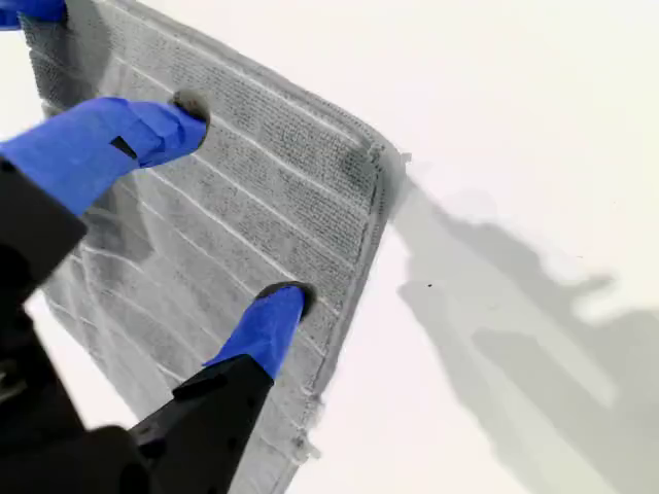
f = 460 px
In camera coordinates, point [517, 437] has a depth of 174 millimeters.
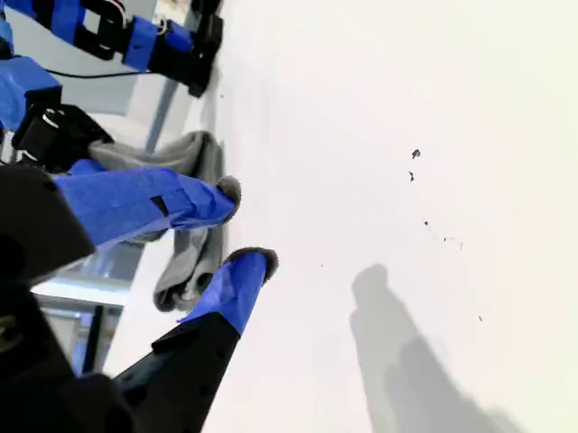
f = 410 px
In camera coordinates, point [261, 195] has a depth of 281 millimeters.
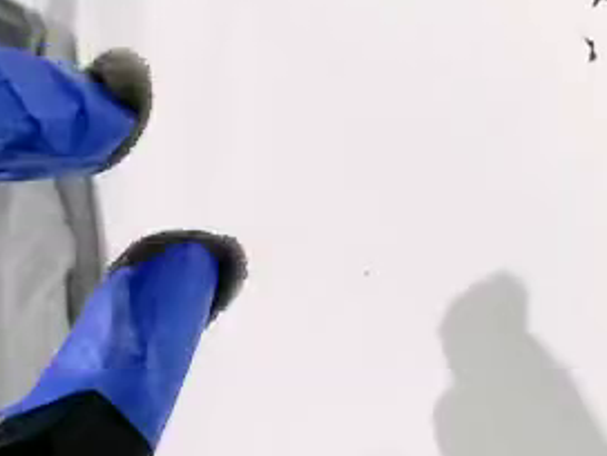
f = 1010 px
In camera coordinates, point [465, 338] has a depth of 159 millimeters.
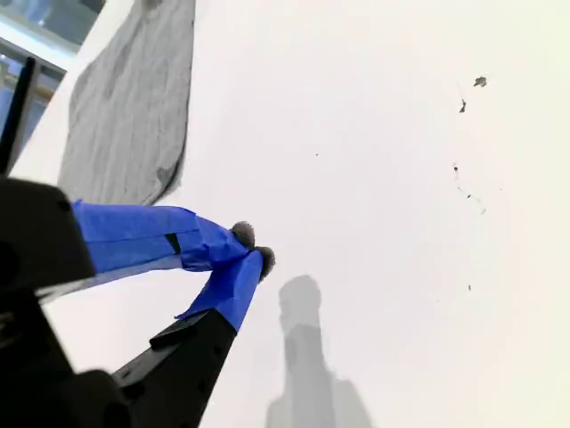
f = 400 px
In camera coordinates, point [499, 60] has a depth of 118 millimeters.
